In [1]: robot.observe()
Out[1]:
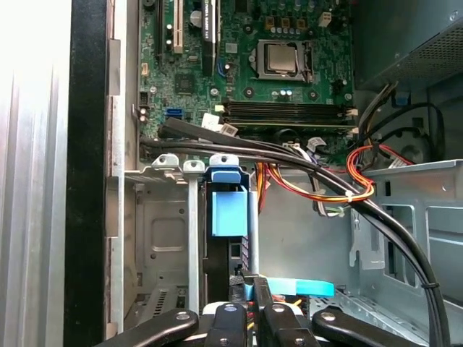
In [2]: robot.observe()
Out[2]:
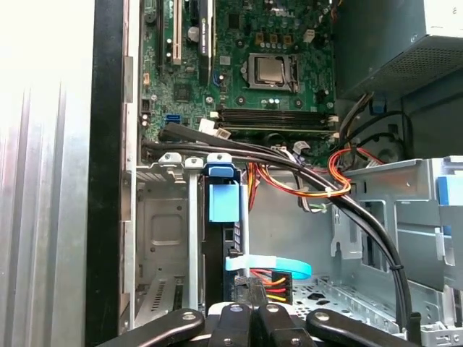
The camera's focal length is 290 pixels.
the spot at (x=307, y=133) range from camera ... 33.6 cm.
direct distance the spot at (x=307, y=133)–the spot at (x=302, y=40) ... 13.5 cm.
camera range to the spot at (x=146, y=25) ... 34.5 cm.
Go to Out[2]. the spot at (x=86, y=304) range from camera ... 16.4 cm.
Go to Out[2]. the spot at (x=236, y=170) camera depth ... 20.5 cm.
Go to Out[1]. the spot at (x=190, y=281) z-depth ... 16.7 cm.
